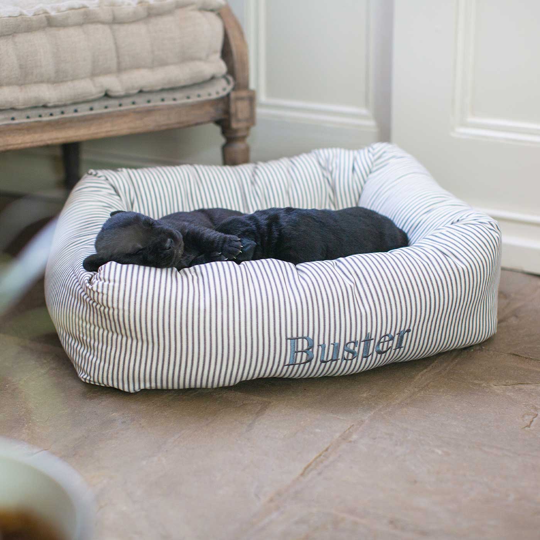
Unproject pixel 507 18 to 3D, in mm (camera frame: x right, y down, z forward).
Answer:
(621, -657, 1661)

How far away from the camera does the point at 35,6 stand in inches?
57.6

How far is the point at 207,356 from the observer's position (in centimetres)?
112

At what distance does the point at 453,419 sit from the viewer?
3.58ft

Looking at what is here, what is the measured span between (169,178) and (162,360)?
26.8 inches

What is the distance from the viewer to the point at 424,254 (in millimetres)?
1223

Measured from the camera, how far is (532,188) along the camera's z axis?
68.8 inches

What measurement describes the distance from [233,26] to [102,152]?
91 cm

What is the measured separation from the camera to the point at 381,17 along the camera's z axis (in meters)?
1.90

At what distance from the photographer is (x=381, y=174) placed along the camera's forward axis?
5.37 ft

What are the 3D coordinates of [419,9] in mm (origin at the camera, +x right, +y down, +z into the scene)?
(417, -725, 1771)

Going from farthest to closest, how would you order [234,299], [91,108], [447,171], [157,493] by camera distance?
1. [447,171]
2. [91,108]
3. [234,299]
4. [157,493]

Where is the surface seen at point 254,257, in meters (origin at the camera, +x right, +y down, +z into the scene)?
(-0.03, -0.03, 1.29)

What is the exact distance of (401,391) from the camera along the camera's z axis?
1.18 m

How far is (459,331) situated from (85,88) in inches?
40.9

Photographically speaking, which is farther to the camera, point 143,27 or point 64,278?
point 143,27

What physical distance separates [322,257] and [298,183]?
0.48 meters

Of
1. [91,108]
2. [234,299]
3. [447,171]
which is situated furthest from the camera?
[447,171]

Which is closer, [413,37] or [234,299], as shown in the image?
[234,299]

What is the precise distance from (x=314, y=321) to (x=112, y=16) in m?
0.94

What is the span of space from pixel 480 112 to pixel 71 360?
1.28m

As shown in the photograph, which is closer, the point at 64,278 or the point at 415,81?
the point at 64,278

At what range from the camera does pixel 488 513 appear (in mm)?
863
